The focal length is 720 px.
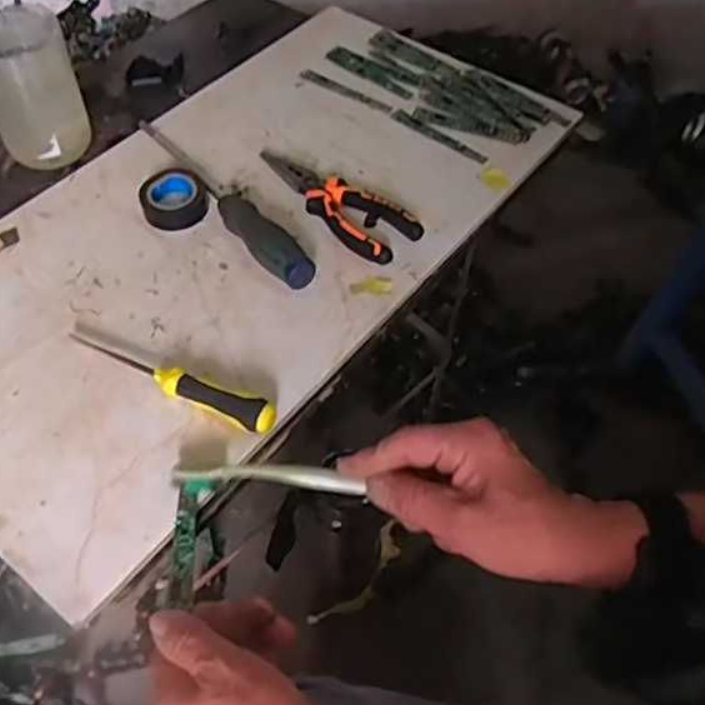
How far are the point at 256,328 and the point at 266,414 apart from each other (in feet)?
0.276

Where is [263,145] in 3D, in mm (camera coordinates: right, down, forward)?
(-77, -177, 618)

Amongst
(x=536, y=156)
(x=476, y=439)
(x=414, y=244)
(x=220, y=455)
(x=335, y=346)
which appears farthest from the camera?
(x=536, y=156)

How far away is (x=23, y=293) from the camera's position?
51.3 cm

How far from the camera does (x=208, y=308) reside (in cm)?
51.5

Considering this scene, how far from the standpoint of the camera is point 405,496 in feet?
1.242

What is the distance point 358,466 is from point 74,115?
40.2cm

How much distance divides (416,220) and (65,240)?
270 millimetres

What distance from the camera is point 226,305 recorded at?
517 mm

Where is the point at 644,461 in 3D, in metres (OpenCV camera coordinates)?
(0.368, 0.139, 0.916)

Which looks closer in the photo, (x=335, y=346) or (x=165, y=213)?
(x=335, y=346)

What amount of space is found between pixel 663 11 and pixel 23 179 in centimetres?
93.5

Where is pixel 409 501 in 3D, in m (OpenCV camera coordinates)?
(0.030, 0.079, 0.377)

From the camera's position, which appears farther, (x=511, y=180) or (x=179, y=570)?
(x=511, y=180)

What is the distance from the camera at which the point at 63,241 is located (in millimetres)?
543

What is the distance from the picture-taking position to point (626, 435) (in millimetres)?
925

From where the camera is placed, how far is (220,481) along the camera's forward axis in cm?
42.1

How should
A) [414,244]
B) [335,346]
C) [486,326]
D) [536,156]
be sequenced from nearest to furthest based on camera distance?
[335,346], [414,244], [536,156], [486,326]

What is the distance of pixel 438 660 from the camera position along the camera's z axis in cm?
82.0

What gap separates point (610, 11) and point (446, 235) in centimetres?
76.1

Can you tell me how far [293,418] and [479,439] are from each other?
14.1 cm

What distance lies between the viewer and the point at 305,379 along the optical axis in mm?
478

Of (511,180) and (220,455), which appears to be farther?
(511,180)
